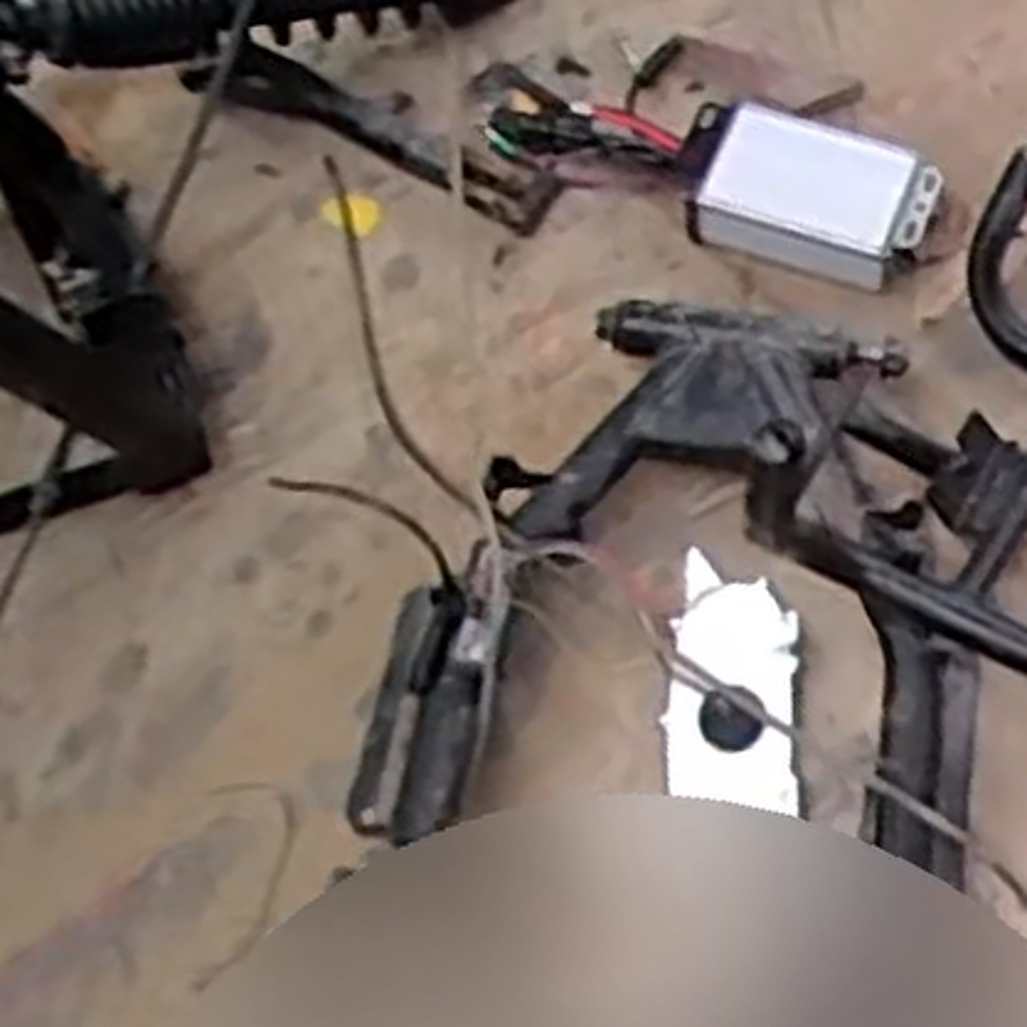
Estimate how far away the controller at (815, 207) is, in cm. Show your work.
Opposite edges: (705, 165), (929, 231)
True size ≈ 11.9 cm
Size in the image = √((929 - 705)² + (231 - 165)²) = 234 px
Focal length ≈ 1750 px
Distance = focal length × true size / size in the image = 1750 × 11.9 / 234 = 89.0 cm
